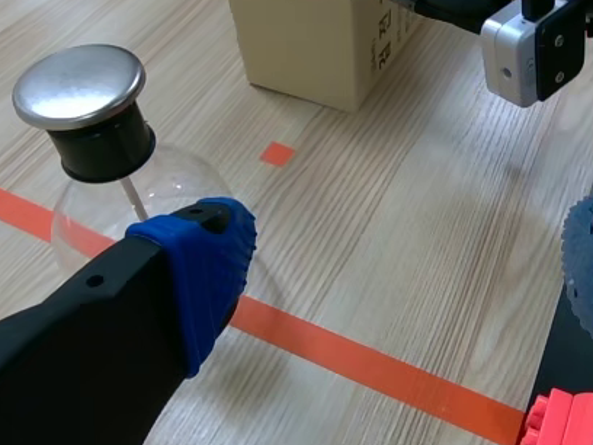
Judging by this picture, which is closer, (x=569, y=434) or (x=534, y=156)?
(x=569, y=434)

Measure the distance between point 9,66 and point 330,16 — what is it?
12.13 inches

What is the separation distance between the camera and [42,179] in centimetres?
42.3

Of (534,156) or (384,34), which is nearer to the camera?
(534,156)

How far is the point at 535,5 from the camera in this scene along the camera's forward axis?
0.230 meters

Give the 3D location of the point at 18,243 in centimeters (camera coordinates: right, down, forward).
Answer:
(-17.7, 1.3, 38.9)

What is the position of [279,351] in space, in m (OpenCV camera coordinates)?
(-0.008, 0.070, 0.318)

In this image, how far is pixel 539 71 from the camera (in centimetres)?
24.3

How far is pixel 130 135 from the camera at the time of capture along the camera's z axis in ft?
0.795

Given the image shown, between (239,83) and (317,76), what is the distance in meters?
0.079

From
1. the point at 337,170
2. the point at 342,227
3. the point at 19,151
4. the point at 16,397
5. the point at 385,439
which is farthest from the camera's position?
the point at 19,151

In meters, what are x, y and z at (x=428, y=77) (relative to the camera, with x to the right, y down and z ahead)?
(0.104, -0.114, 0.437)

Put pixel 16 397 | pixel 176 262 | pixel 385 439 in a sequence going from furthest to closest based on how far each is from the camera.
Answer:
pixel 385 439 → pixel 176 262 → pixel 16 397

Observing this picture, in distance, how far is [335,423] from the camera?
11.42 inches

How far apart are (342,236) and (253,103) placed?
0.147 metres

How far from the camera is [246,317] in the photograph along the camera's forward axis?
333 mm

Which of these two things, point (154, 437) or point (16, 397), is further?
point (154, 437)

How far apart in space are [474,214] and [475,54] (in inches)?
6.50

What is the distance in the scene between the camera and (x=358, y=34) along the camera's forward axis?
0.371m

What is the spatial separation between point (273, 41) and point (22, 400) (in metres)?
0.365

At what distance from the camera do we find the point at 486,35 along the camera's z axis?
0.813ft

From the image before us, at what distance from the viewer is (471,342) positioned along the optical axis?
11.96 inches
